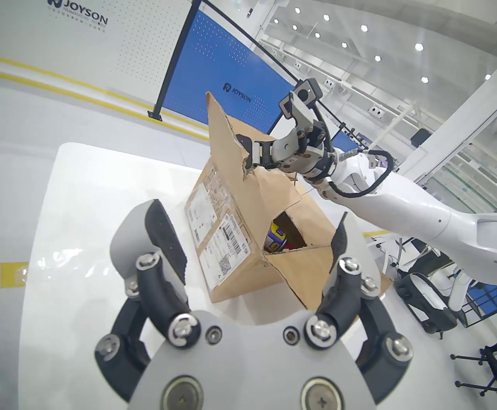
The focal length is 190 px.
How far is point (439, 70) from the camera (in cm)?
396.6
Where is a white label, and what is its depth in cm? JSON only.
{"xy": [226, 249], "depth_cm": 30.2}
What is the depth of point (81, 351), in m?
0.20
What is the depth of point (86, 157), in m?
0.39
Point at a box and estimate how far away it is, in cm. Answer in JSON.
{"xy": [231, 207], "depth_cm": 30.3}
